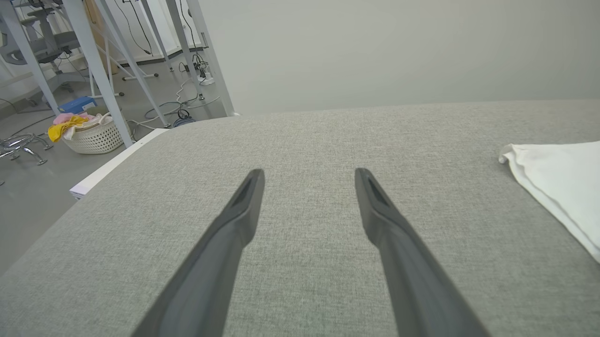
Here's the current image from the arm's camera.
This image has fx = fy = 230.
Operator: Tell me the distance from the camera to point [63, 306]. Tell me briefly.
Robot: About 15.7 cm from the camera.
Operator: I need to know if point [235, 84] is closer than 40 cm to the camera. Write 1 for yes and 0 for no.
Robot: 0
Operator: How far into the scene is point [532, 171], counting from the camera? Tell me briefly.
Robot: I'd say 18.0 cm.
Operator: In this picture, how far from the camera is point [285, 47]? Tell me briefly.
Robot: Somewhere near 52.1 cm.
